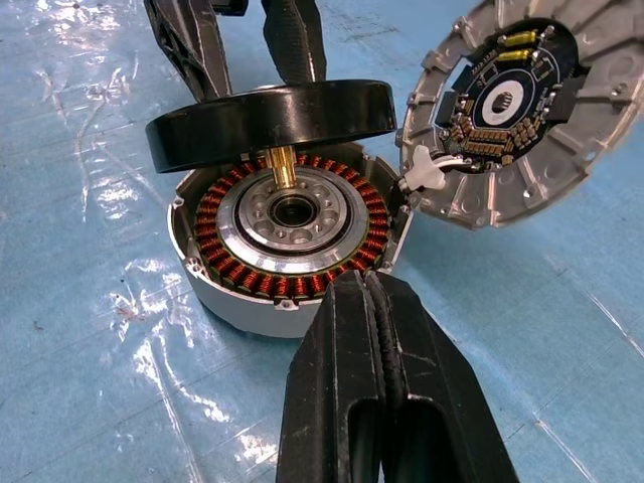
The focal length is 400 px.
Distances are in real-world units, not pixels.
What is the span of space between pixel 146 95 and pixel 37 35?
12.3cm

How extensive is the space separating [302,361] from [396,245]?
91mm

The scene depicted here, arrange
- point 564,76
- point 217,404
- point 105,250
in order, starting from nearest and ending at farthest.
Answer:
point 564,76 → point 217,404 → point 105,250

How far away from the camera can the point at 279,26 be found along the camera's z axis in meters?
0.147

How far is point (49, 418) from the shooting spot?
0.463ft

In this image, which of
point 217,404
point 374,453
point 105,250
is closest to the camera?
point 374,453

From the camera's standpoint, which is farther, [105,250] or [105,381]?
[105,250]

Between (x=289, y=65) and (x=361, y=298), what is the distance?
10.4 centimetres

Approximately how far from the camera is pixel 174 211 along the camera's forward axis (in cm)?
15.4

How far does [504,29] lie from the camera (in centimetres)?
14.0

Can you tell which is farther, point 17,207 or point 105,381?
point 17,207

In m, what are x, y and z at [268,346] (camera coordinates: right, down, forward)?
(-0.020, 0.042, 0.164)

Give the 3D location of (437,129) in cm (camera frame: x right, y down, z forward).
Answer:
(5.0, -4.8, 16.3)

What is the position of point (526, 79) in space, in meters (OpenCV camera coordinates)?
(0.071, -0.056, 0.132)

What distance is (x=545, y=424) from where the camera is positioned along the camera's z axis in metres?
0.148

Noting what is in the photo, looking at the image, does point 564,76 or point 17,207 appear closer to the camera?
point 564,76

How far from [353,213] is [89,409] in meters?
0.123

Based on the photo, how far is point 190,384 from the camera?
0.151 meters

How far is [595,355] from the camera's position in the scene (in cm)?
16.7

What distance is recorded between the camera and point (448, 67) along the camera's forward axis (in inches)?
6.44

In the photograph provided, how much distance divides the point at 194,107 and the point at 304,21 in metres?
0.056

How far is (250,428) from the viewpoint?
143 millimetres

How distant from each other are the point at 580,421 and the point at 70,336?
0.668 feet
